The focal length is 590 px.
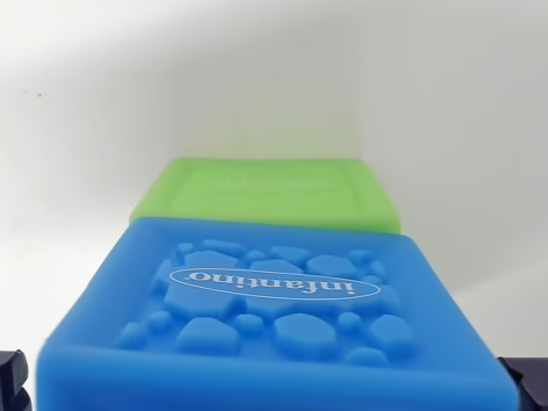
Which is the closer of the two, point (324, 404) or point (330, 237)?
point (324, 404)

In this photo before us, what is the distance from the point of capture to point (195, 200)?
0.420 ft

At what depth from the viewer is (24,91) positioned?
16.2 cm

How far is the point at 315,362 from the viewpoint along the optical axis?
7.1 cm

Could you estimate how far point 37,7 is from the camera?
15.6 centimetres

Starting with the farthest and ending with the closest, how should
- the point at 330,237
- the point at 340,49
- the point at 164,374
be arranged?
the point at 340,49, the point at 330,237, the point at 164,374

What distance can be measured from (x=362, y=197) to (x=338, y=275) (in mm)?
44

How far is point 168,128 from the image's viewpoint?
0.540 feet

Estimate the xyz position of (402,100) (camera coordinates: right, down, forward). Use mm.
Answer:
(35, -29, 162)

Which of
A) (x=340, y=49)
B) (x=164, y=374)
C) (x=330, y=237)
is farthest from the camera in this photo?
(x=340, y=49)

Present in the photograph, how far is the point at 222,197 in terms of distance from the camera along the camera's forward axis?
131mm

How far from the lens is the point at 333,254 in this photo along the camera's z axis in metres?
0.10

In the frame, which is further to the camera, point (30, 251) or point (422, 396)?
point (30, 251)

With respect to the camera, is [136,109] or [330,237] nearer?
[330,237]

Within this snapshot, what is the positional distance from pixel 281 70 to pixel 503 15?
0.196 feet

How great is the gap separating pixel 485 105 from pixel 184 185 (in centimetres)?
8.6

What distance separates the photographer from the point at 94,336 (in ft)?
0.23

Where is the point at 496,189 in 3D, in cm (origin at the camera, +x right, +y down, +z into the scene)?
(6.3, -0.4, 16.9)

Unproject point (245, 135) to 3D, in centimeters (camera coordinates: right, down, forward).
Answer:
(-0.8, -2.0, 16.5)

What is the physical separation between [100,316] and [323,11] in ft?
0.36

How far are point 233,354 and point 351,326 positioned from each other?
0.02 m

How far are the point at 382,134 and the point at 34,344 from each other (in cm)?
12.4

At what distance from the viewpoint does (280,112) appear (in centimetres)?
16.3
